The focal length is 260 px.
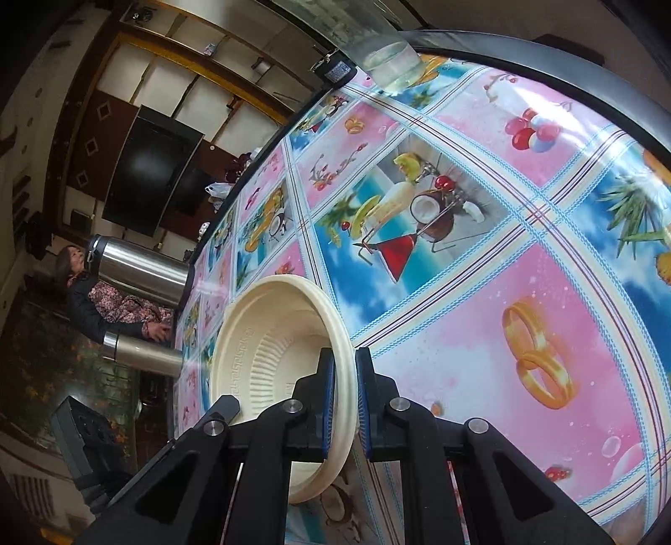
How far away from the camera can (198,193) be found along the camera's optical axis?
2.062m

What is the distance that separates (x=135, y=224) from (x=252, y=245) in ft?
8.407

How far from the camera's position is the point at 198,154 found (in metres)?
1.776

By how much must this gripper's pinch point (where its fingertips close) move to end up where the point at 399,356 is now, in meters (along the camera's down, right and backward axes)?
(0.001, 0.030, -0.005)

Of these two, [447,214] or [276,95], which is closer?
[447,214]

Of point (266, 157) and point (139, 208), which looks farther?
point (139, 208)

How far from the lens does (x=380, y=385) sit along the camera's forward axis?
0.089 metres

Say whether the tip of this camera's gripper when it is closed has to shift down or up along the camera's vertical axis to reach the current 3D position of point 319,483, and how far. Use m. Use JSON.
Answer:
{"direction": "down", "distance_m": 0.052}

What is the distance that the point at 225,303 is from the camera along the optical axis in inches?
13.00

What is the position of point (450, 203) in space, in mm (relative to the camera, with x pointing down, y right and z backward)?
(-50, 65, -139)

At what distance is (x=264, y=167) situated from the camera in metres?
0.425

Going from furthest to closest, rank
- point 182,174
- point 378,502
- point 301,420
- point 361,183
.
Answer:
point 182,174, point 361,183, point 378,502, point 301,420

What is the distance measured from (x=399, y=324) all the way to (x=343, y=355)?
0.049 meters

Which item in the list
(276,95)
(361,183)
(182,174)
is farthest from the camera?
(182,174)

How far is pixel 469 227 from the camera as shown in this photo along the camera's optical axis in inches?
4.99

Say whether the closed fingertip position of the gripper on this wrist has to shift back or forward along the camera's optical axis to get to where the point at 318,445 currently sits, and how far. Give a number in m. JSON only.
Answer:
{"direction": "back", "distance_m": 0.064}

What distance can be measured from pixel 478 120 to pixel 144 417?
237.7 centimetres

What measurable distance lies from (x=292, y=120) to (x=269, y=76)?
5.571ft

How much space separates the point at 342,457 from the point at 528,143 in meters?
0.193

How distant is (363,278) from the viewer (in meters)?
0.171

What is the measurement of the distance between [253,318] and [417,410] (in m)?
0.141

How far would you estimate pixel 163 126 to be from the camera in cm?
137.4

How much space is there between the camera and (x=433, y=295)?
132 millimetres

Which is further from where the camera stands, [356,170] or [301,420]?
[356,170]

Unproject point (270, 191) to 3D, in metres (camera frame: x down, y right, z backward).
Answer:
(-0.141, -0.105, -0.350)

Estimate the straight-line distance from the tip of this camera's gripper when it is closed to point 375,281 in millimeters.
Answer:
57

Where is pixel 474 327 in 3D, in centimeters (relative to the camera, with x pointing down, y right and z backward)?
(1.9, 6.3, -11.1)
